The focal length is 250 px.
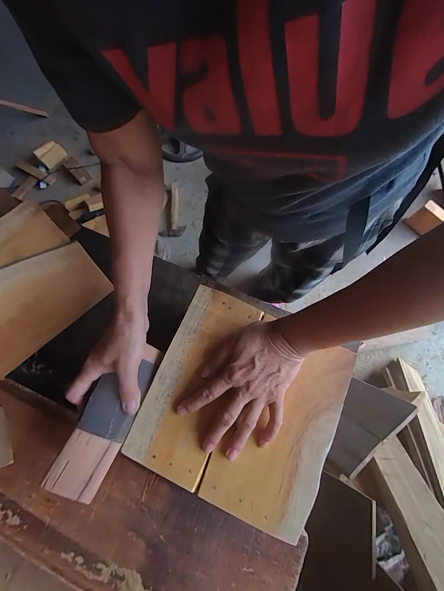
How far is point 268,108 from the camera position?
0.16 meters

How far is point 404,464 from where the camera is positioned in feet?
2.15

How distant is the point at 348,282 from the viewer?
1.24 metres

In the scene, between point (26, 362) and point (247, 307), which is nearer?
point (247, 307)

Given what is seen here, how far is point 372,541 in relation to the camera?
1.616 ft

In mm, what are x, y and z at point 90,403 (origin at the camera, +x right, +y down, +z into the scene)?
(-155, 128, 300)

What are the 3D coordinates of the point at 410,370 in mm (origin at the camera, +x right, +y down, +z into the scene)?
(788, 314, 1058)

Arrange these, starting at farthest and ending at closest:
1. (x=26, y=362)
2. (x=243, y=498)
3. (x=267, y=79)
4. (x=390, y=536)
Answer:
(x=390, y=536) > (x=26, y=362) > (x=243, y=498) > (x=267, y=79)

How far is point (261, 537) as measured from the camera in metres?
0.33

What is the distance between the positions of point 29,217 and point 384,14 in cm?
47.5

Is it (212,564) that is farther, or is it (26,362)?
(26,362)

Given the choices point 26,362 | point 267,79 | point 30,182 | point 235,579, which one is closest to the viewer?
point 267,79

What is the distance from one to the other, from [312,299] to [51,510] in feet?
3.63

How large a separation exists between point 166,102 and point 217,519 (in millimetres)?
466

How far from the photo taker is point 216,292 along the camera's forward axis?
1.167 ft

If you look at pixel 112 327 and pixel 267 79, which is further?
pixel 112 327

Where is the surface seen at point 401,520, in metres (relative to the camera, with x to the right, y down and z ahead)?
(0.368, 0.461, 0.518)

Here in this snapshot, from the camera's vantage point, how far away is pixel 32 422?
37.9 centimetres

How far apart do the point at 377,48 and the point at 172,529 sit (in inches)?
19.47

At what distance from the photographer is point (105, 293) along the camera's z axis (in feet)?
1.41

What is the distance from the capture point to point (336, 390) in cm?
31.4

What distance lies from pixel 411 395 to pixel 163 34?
36.67 inches

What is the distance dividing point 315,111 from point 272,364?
239 millimetres
